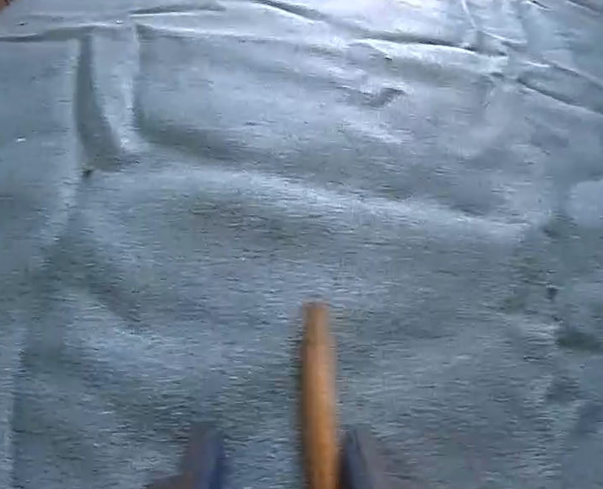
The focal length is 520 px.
The surface at 122,15 — depth?
26.0 cm
The surface at 296,88 — depth?
21.8 cm
The surface at 466,239 — depth?
17.2 cm
The surface at 452,251 — depth?
16.8 cm
